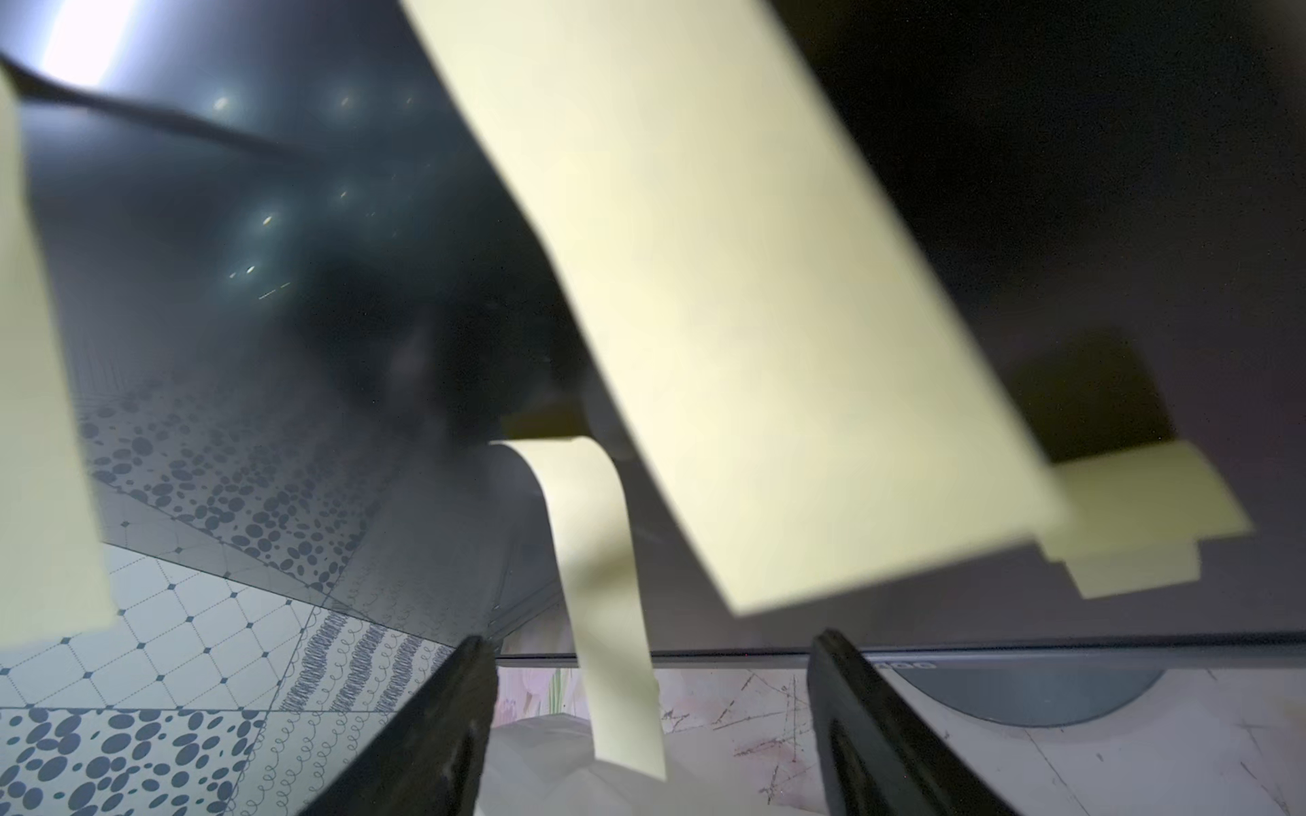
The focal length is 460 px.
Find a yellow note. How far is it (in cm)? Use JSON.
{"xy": [573, 468], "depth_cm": 9.6}
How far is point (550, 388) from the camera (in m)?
0.078
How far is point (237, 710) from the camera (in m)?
0.553
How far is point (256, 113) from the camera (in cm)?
5.0
